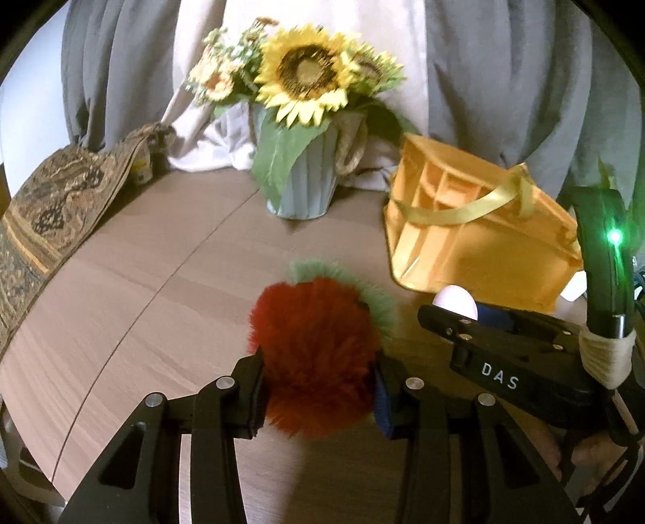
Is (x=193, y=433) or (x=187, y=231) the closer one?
(x=193, y=433)

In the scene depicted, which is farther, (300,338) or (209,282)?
(209,282)

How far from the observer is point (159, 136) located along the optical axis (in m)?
0.372

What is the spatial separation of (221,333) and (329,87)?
0.757 feet

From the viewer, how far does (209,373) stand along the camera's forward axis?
167 millimetres

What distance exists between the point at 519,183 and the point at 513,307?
0.559ft

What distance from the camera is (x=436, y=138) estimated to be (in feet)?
1.330

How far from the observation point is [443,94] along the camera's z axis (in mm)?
334

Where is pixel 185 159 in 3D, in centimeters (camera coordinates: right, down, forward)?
(-29.6, -25.3, 44.9)

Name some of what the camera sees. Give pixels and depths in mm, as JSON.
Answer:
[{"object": "brown desk", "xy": [141, 290], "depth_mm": 214}, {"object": "yellow organizer bag", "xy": [484, 242], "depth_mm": 207}]

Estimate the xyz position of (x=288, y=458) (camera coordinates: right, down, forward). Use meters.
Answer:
(-0.020, 0.122, 0.129)

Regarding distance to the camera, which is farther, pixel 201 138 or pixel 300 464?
pixel 201 138

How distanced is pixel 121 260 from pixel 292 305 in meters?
0.279

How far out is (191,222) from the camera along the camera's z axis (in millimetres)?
314

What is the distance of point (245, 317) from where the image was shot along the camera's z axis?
21.2cm

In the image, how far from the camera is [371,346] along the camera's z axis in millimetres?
97

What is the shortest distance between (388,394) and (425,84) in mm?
509

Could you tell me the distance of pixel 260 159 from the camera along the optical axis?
0.739 feet
